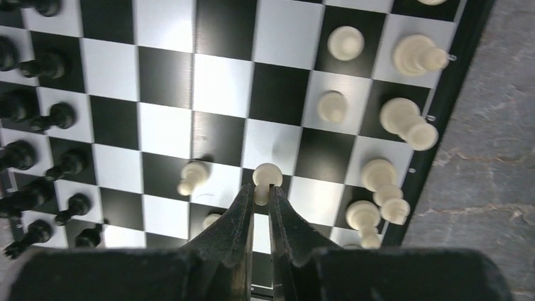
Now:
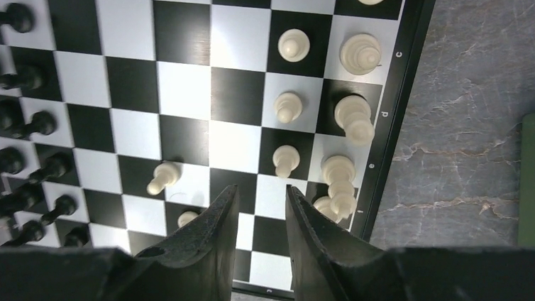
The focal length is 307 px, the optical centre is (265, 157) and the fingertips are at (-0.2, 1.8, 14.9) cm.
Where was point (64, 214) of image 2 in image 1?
[78, 214]
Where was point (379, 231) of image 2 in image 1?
[408, 236]
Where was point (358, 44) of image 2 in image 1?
[416, 45]
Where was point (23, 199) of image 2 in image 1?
[32, 197]
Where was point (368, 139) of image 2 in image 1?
[429, 143]
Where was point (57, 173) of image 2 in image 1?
[73, 170]
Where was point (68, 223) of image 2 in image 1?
[80, 223]
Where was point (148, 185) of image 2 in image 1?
[178, 185]
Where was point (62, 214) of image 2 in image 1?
[76, 214]
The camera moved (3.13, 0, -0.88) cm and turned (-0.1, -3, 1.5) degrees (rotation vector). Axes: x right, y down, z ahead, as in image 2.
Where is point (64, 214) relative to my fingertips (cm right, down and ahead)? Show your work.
In image 1: (78, 214)
Lens distortion: small
Without the rotation = (78, 214) rotated by (0.1, 3, -1.5) degrees = (101, 216)
Parallax in x = 101 - 64 = 37 px
Pixels from centre = 101 - 265 = -164 px
Depth = (focal length × move right - pixels from centre × move ahead) / parallax = (307 × 3.13 - (-164) × (-0.88)) / 37 = (960.91 - 144.32) / 37 = 816.59 / 37 = 22.1 cm
Right of the camera ≈ -14.6 cm
Down from the camera ≈ 4.2 cm
From the fingertips = (right, down, depth) - fingertips = (-14.6, 4.2, 22.1) - (-0.2, 1.8, 14.9) = (-14.4, 2.4, 7.2) cm
Between the fingers? no
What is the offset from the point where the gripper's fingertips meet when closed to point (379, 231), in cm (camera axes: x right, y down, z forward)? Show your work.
In image 1: (408, 236)
Lens distortion: small
Without the rotation = (408, 236) rotated by (0.1, 3, -1.5) degrees = (430, 233)
Parallax in x = 430 - 379 = 51 px
Pixels from centre = 430 - 265 = 165 px
Depth = (focal length × move right - pixels from centre × move ahead) / parallax = (307 × 3.13 - 165 × (-0.88)) / 51 = (960.91 - (-145.2)) / 51 = 1106.11 / 51 = 21.7 cm
Right of the camera = (x - centre x) × depth / focal length = (379 - 265) × 21.7 / 307 = 8.1 cm
Down from the camera = (y - centre y) × depth / focal length = (231 - 157) × 21.7 / 307 = 5.2 cm
From the fingertips = (right, down, depth) - fingertips = (8.1, 5.2, 21.7) - (-0.2, 1.8, 14.9) = (8.3, 3.4, 6.8) cm
Between the fingers? no
